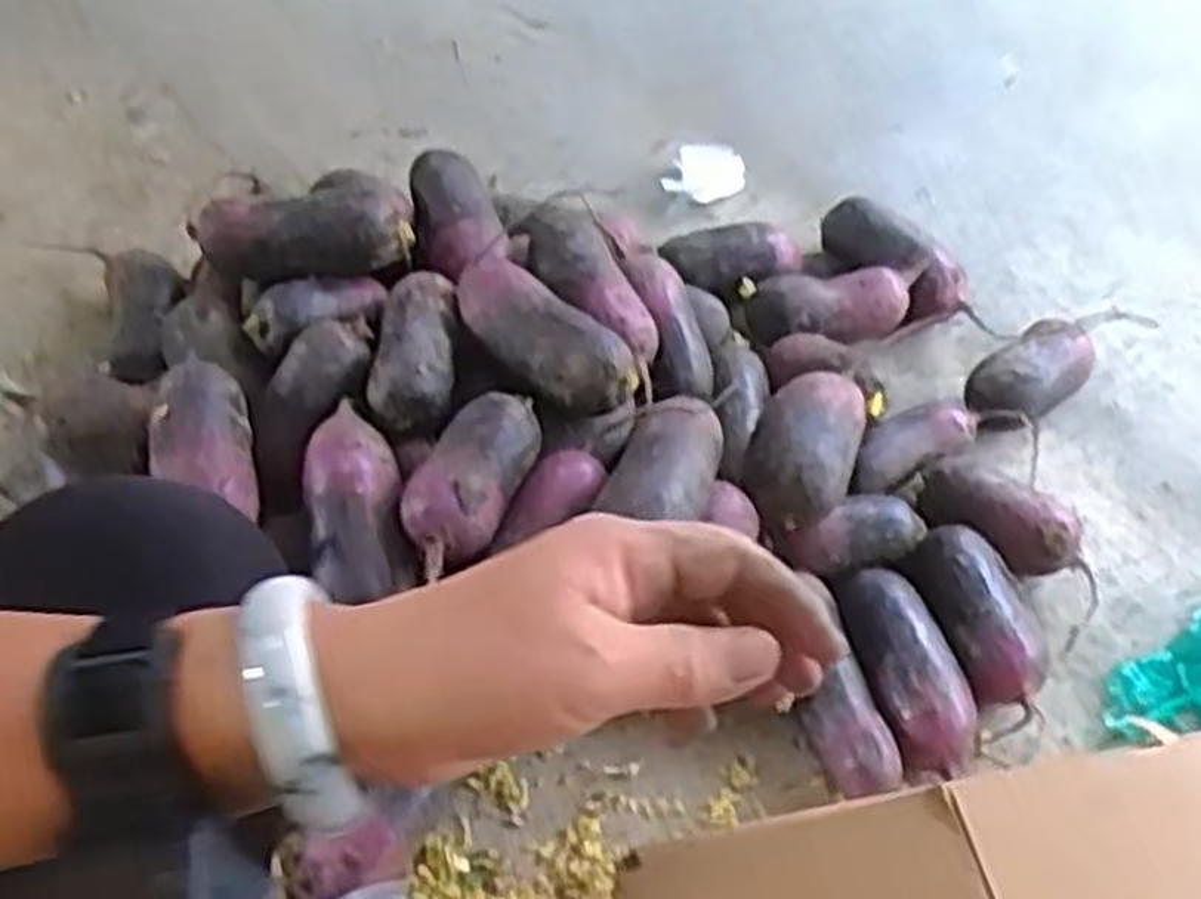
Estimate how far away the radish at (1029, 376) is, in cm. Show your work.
Endpoints: (969, 409), (1085, 329)
Actual size ≈ 11.6 cm
Apparent size = √((1085 − 969)² + (409 − 329)²) = 141 px
Focal length ≈ 1190 px
Distance from the camera = focal length × actual size ÷ apparent size = 1190 × 11.6 ÷ 141 = 97.9 cm
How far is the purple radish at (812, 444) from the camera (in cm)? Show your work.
Endpoints: (824, 371), (776, 537)
Actual size ≈ 12.3 cm
Apparent size = √((824 − 776)² + (537 − 371)²) = 173 px
Distance from the camera = focal length × actual size ÷ apparent size = 1190 × 12.3 ÷ 173 = 84.6 cm
